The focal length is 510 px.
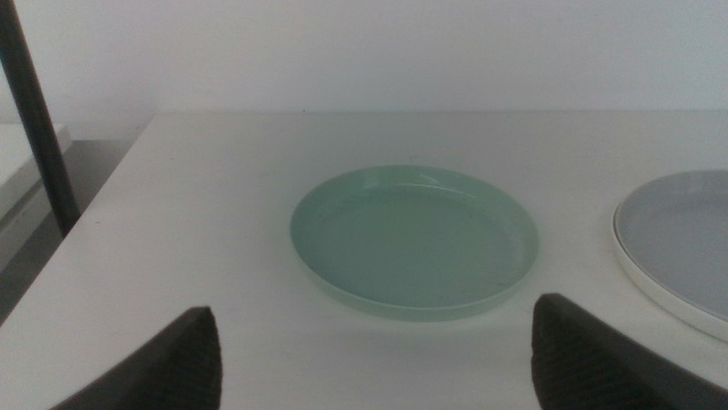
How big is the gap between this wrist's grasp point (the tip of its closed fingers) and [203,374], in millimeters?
39

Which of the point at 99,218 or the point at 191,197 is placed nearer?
the point at 99,218

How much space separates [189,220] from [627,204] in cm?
36.6

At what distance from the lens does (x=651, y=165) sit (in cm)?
52.8

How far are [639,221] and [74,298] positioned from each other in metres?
0.44

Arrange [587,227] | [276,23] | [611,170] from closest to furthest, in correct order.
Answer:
1. [587,227]
2. [611,170]
3. [276,23]

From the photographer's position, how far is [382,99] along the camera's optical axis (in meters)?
0.63

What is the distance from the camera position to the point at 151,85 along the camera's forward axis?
60.9 centimetres

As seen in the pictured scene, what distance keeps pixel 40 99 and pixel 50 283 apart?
0.13m

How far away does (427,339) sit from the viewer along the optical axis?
1.045ft

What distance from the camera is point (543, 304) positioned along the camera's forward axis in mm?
112

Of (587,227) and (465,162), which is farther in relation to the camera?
(465,162)

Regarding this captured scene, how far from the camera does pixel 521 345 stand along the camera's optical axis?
316 mm

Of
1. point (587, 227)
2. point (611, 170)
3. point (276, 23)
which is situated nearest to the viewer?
point (587, 227)

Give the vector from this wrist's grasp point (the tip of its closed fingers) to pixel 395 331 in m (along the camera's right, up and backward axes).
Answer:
(0.016, -0.049, -0.204)

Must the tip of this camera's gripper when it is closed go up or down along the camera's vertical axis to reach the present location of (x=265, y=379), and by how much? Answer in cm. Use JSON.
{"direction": "down", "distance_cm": 6.7}

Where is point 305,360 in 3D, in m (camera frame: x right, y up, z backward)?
(-0.034, -0.092, -0.304)

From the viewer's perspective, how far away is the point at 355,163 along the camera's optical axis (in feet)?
1.71

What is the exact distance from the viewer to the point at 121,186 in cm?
47.7

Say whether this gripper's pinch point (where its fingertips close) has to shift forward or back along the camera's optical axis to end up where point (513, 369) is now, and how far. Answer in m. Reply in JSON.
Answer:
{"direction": "forward", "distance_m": 0.181}

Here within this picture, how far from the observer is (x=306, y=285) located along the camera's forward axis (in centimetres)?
36.1

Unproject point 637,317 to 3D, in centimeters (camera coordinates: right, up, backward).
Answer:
(17.8, -7.3, -33.7)

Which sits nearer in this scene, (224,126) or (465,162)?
(465,162)

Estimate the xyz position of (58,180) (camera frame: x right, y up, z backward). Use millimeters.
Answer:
(-234, 19, -398)

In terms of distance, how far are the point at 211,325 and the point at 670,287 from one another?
353 mm

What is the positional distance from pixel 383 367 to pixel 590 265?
0.606ft

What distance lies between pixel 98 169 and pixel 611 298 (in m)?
0.60
